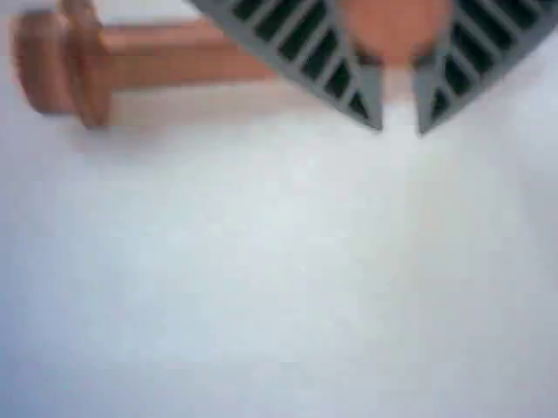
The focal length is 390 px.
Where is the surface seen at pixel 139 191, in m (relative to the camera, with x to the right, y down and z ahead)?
(-0.059, -0.008, 0.169)

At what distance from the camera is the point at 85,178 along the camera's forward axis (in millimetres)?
168

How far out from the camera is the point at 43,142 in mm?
162

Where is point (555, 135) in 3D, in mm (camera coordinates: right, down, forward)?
(111, -29, 157)

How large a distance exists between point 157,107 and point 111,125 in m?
0.021

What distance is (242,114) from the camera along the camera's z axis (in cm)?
15.5

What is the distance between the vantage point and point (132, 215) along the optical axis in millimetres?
174

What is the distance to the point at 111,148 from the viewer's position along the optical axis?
16.2 cm

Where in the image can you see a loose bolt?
[148, 66]

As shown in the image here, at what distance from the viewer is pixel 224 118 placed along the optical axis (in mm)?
156

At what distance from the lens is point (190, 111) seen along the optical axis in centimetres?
15.5

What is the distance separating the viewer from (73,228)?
0.177m

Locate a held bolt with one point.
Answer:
(398, 26)

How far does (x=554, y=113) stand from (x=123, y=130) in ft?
0.558

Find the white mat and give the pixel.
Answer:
(261, 287)
